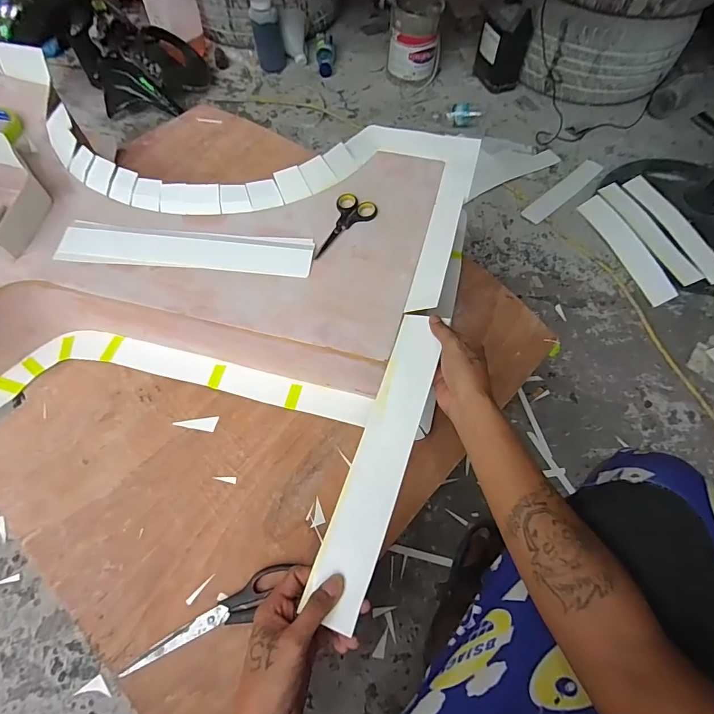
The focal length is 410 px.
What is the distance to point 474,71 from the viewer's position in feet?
4.95

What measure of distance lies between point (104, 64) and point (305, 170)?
1113mm

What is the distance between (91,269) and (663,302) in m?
1.23

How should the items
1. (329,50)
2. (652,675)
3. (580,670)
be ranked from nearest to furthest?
(652,675)
(580,670)
(329,50)

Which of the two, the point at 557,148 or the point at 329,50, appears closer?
the point at 557,148

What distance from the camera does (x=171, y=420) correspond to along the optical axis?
0.62 m

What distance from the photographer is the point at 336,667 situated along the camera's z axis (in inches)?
25.94

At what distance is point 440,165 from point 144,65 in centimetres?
116.3

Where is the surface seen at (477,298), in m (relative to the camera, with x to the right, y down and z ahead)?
(0.216, -0.103, 0.730)

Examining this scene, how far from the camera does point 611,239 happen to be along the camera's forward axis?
1109 mm

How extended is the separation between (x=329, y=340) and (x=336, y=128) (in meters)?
1.09

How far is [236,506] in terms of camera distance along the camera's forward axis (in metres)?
0.56

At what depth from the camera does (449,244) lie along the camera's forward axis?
1.895ft

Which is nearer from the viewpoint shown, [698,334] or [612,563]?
[612,563]

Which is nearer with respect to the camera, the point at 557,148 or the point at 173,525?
the point at 173,525

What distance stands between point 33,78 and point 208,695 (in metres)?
1.05

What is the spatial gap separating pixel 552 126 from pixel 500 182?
35.7 centimetres

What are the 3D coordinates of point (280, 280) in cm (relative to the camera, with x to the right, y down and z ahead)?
(-10.7, -10.6, 58.3)

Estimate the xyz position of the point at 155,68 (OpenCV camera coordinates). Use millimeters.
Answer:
(-620, -887, 1318)

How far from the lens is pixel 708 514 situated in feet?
1.10

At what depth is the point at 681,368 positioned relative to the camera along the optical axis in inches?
37.06

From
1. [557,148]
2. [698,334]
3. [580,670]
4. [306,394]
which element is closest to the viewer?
[580,670]

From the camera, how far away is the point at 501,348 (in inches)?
26.71
